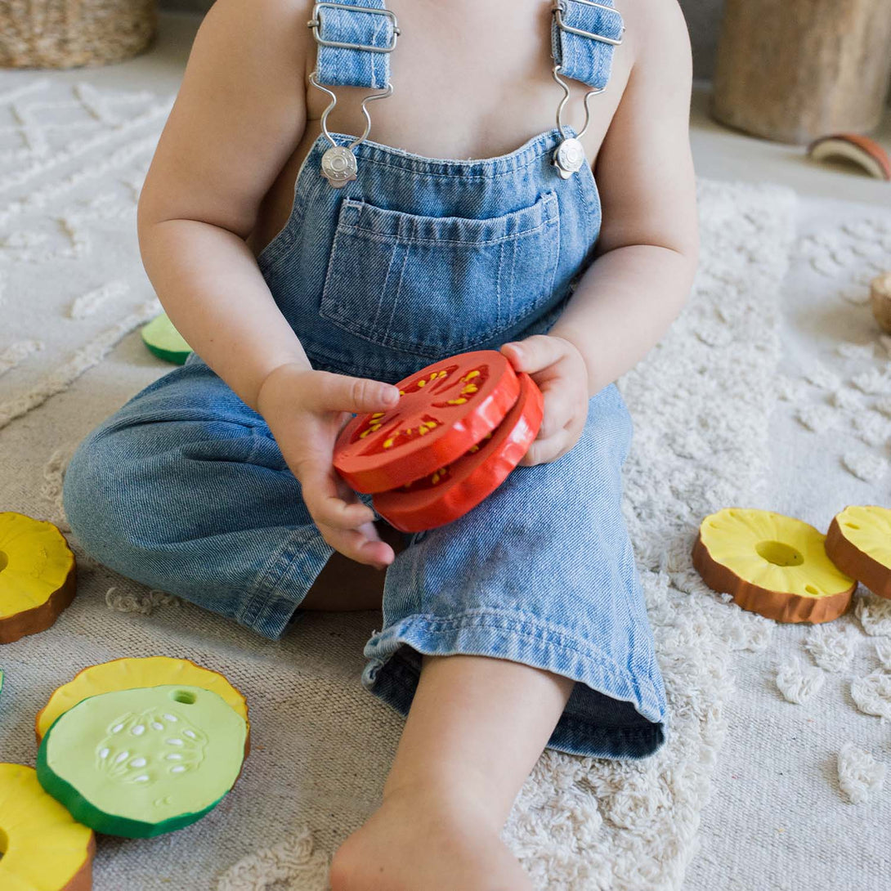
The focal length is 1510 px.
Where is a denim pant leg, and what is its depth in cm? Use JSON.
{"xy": [536, 595], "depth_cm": 53.1}
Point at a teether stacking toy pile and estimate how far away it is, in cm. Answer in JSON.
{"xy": [442, 439], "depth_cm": 49.7}
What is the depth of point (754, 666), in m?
0.596
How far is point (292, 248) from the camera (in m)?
0.617
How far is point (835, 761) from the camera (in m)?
0.556
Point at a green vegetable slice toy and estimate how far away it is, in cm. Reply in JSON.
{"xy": [142, 759], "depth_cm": 50.4}
